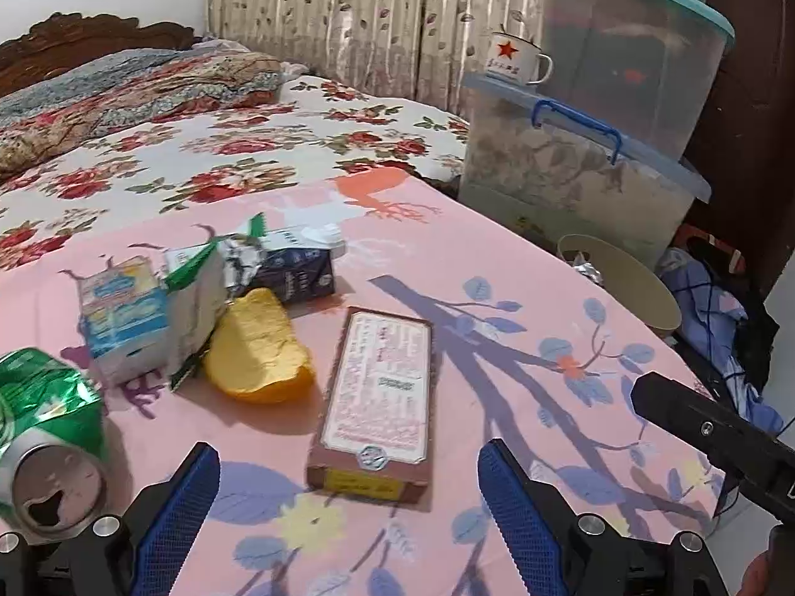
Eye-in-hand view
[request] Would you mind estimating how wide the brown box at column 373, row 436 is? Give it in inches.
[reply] I'd say 2.3 inches.
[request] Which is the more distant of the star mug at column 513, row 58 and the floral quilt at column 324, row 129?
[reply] I think the floral quilt.
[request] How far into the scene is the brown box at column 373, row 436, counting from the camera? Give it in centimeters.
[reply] Somewhere near 18.7 centimeters.
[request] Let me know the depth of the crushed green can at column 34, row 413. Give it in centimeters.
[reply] Somewhere near 15.5 centimeters.
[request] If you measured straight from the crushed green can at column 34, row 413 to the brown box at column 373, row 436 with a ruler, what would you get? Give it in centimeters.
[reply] It comes to 18.6 centimeters.
